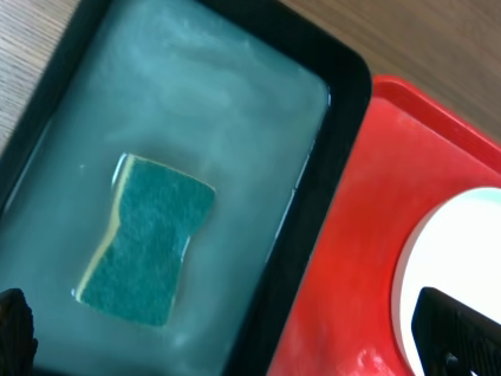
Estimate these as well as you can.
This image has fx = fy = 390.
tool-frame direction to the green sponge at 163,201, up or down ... down
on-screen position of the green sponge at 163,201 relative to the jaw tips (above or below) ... above
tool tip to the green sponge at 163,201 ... 5.3 in
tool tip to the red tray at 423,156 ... 11.4 in
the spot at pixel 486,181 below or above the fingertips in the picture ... above
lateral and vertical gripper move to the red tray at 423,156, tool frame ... 6.7 in to the right, 2.3 in down
